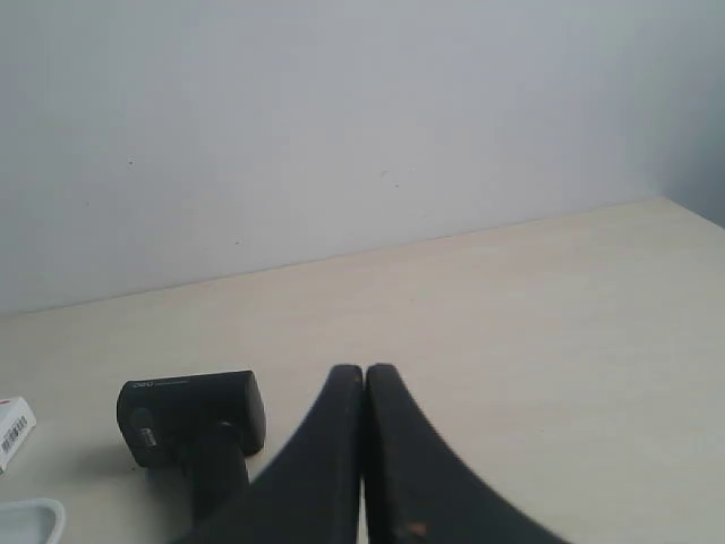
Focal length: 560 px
Query: What is the distance between the camera and pixel (700, 177)?
Result: approx. 70.7 cm
Query: Find the depth of the barcode scanner located at (194, 425).
Result: approx. 39.2 cm
Query: How far from pixel (455, 416) is the barcode scanner located at (194, 425)?
Result: approx. 19.0 cm
Query: Measure the straight-line distance from pixel (449, 425) to pixel (591, 348).
Result: approx. 14.7 cm
Query: Which is nearer to the camera, would you say: pixel (591, 348) or pixel (472, 160)?
Result: pixel (591, 348)
Query: Looking at this photo, would you say pixel (717, 187) is nearer to the camera than pixel (455, 416)?
Result: no
